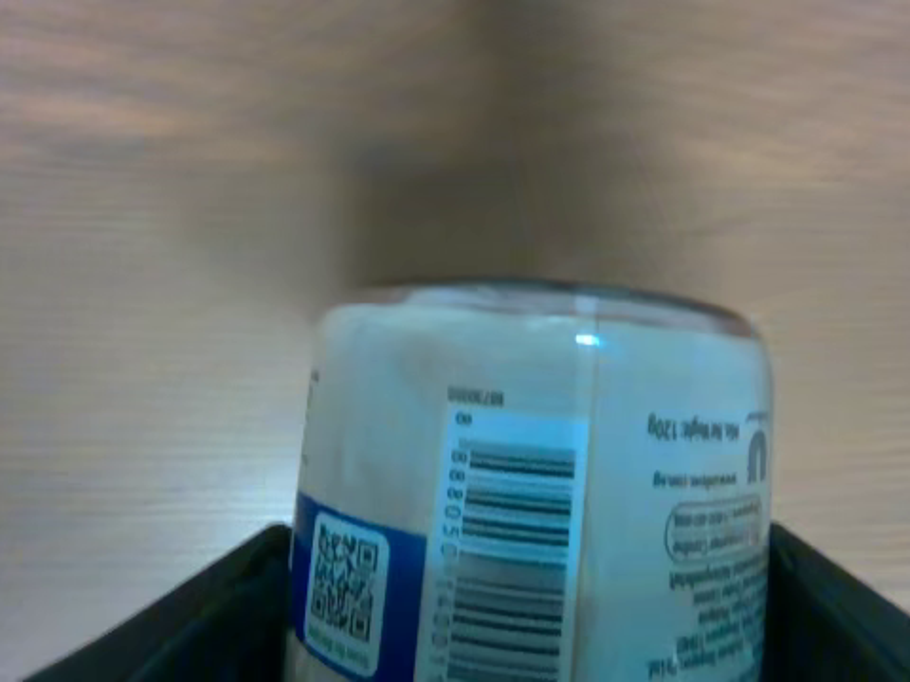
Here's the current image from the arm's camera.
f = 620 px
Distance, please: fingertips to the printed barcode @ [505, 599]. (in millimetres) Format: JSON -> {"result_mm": 34}
